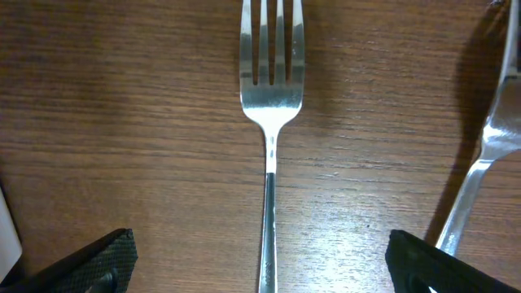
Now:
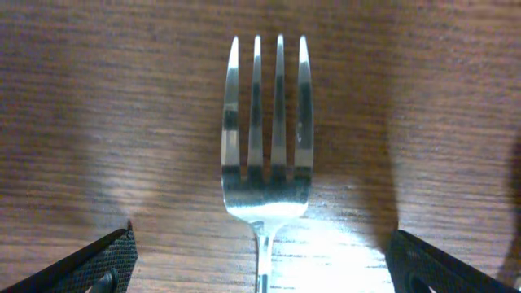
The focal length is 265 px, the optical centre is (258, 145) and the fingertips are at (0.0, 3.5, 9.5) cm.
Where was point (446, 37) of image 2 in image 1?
out of view
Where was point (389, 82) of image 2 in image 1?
[362, 14]
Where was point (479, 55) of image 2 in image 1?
out of view
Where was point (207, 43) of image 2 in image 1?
out of view
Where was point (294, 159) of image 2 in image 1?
[290, 66]
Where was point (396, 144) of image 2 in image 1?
[368, 65]
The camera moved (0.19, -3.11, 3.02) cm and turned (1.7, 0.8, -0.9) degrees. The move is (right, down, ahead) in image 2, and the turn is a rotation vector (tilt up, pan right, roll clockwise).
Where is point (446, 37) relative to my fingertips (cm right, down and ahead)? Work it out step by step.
Match in image 1: out of view, so can't triangulate
Depth by eye ~ 7.8 cm
Right of the camera = (x - centre x) * depth / focal length = (446 - 258) * 7.8 / 265 = 5.5 cm
Down from the camera = (y - centre y) * depth / focal length = (37 - 145) * 7.8 / 265 = -3.2 cm
Offset = (right, down, depth) - fingertips = (5.5, -3.2, 7.8) - (0.0, 3.5, 9.5) = (5.5, -6.7, -1.7) cm
If I closed now, would that point be between the fingertips? no
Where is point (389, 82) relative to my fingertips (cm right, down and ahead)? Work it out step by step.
Match in image 1: (362, 14)
Lens distortion: small
With the camera's turn undone = (362, 14) rotated by (-1.7, -0.8, 0.9) degrees = (358, 26)
Parallax in y = 26 - 82 = -56 px
Pixels from centre = 26 - 145 = -119 px
Depth = (focal length * move down - pixels from centre * move ahead) / parallax = (265 * (-3.11) - (-119) * 3.02) / (-56) = (-824.15 - (-359.38)) / (-56) = -464.77 / (-56) = 8.3 cm
Right of the camera = (x - centre x) * depth / focal length = (389 - 258) * 8.3 / 265 = 4.1 cm
Down from the camera = (y - centre y) * depth / focal length = (82 - 145) * 8.3 / 265 = -2.0 cm
Offset = (right, down, depth) - fingertips = (4.1, -2.0, 8.3) - (0.0, 3.5, 9.5) = (4.1, -5.5, -1.2) cm
If I closed now, would that point be between the fingertips? no
